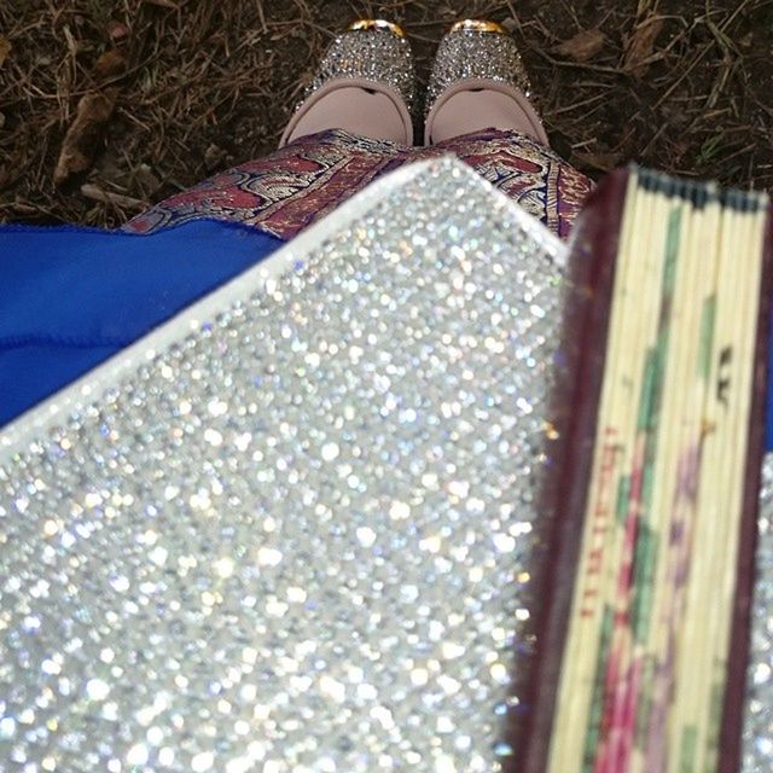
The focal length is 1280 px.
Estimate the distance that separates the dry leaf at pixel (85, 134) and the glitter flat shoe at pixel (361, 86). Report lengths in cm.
22 cm

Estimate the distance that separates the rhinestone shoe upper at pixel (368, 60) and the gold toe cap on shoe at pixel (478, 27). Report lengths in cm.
9 cm

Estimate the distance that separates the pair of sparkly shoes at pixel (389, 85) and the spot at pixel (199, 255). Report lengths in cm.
39 cm

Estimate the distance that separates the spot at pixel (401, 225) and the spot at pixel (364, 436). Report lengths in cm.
11 cm

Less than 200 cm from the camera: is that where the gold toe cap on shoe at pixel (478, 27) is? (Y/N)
Y

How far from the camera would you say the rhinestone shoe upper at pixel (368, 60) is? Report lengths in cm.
Looks like 100 cm.

